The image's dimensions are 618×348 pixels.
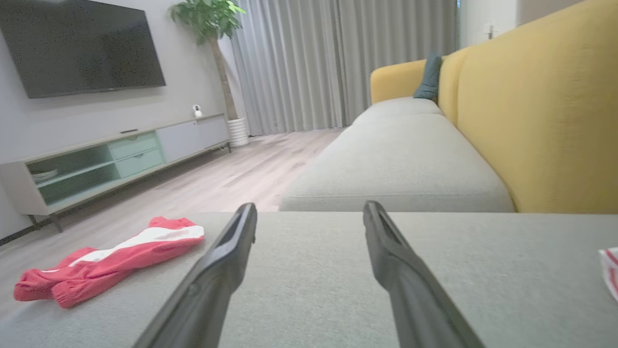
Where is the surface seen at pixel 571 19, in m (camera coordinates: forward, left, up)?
(0.432, -0.436, 0.257)

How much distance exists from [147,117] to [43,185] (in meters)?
1.263

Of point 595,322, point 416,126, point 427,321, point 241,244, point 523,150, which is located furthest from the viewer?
point 416,126

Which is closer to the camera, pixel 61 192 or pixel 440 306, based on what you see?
pixel 440 306

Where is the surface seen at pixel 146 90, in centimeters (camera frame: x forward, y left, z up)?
(270.5, 165.9, 84.7)

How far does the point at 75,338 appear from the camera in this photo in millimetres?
284

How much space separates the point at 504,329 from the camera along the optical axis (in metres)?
0.205

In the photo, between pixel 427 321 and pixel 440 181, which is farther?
pixel 440 181

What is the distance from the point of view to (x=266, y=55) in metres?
3.961

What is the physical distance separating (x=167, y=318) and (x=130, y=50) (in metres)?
3.164

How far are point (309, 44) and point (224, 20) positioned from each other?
1133 mm

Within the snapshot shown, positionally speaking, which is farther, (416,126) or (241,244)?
(416,126)

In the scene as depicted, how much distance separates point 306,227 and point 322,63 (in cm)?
366.6

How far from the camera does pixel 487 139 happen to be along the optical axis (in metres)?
0.799

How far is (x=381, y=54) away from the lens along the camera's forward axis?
347.8 cm

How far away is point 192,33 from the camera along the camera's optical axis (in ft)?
10.956

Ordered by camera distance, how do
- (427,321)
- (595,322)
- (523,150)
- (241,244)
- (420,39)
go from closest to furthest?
(427,321), (241,244), (595,322), (523,150), (420,39)

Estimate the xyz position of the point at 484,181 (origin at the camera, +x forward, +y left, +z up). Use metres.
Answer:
(0.595, -0.394, -0.016)

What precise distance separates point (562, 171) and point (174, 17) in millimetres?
3721

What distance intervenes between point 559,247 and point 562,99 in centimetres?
28.3

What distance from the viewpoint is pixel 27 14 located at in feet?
5.746

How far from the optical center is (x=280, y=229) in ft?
1.463

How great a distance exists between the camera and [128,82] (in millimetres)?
2443
